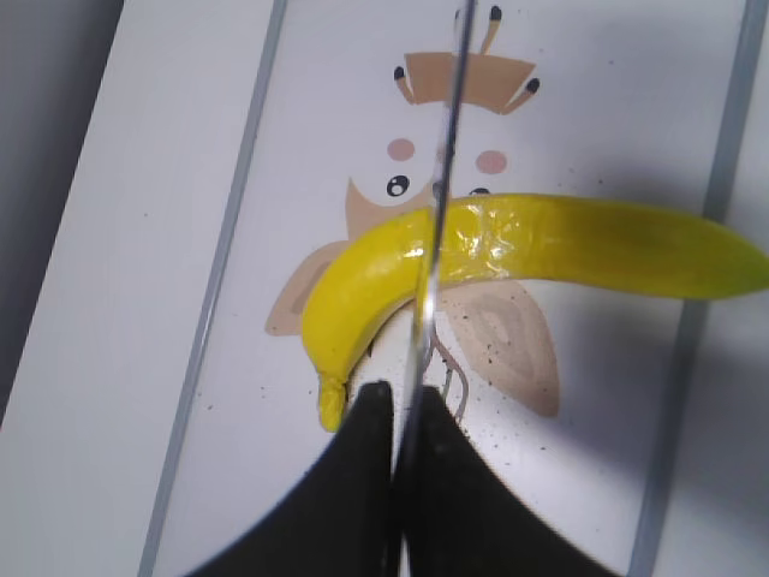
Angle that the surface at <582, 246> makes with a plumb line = 78 degrees
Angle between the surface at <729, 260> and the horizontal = 24 degrees
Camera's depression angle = 67 degrees
